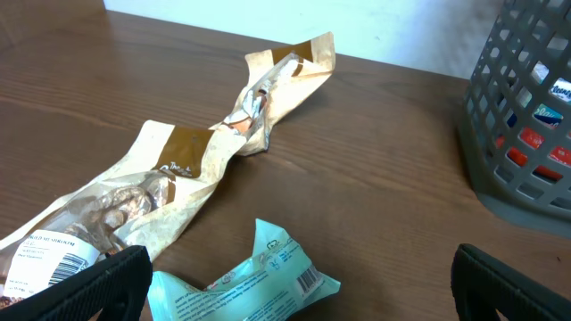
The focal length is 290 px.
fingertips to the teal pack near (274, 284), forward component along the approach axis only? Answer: around 6 centimetres
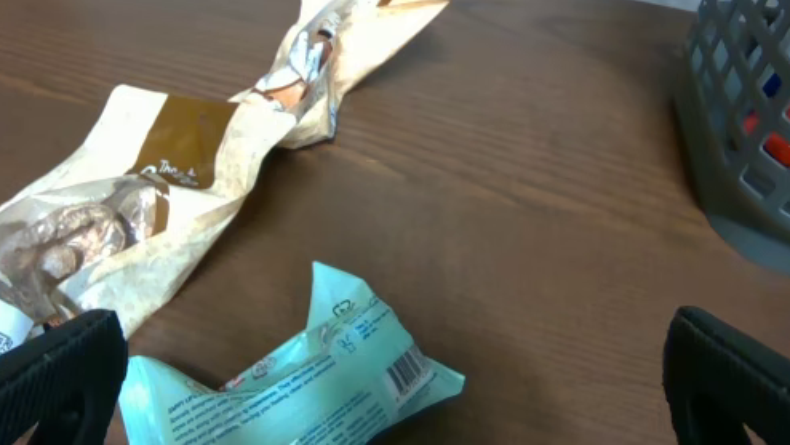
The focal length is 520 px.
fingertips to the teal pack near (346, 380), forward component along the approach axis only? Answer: around 6 centimetres
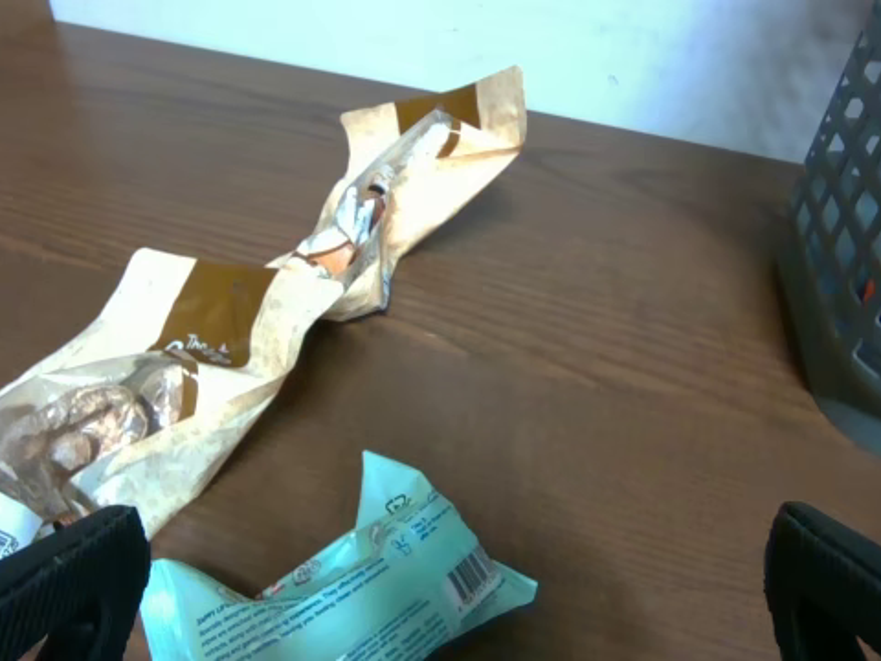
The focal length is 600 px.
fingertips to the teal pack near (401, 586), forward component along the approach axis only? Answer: around 6 centimetres
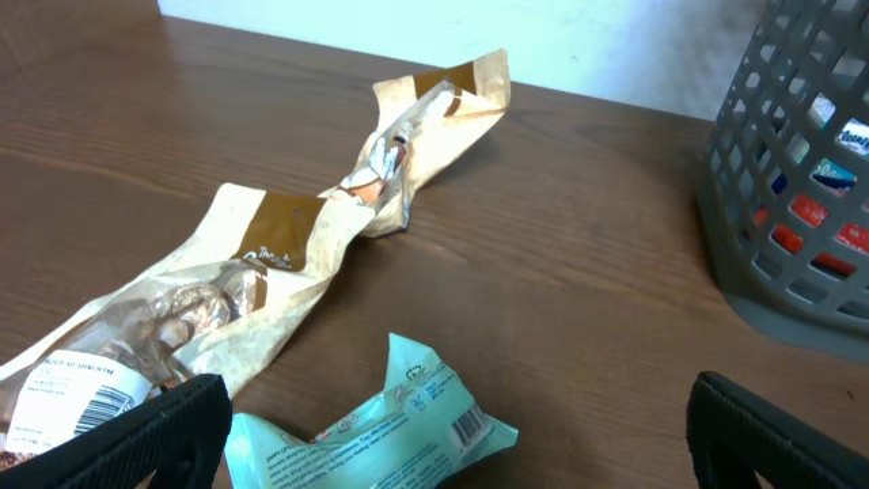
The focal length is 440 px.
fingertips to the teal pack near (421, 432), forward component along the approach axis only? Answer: around 6 centimetres
